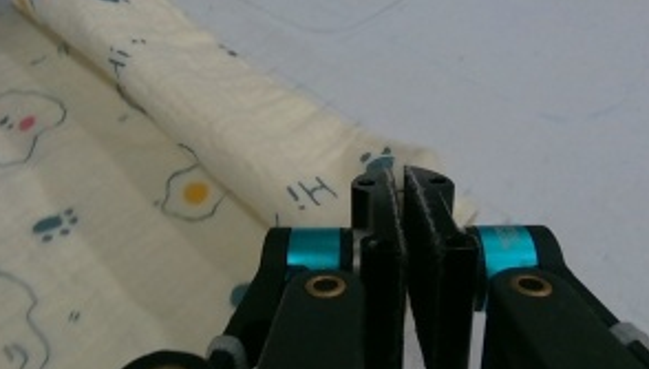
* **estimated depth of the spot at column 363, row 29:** 26.5 cm
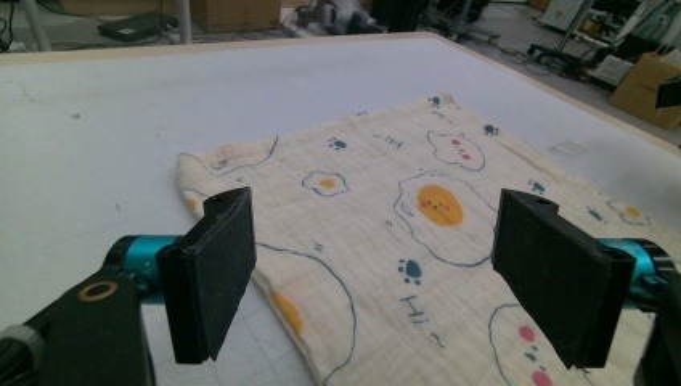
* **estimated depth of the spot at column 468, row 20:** 336.3 cm
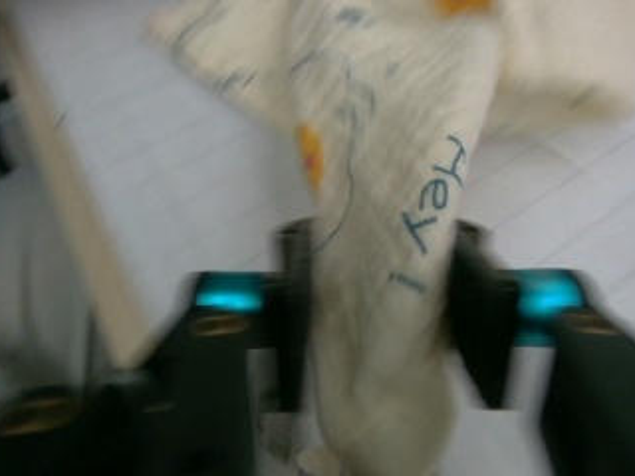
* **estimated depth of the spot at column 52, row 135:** 20.3 cm
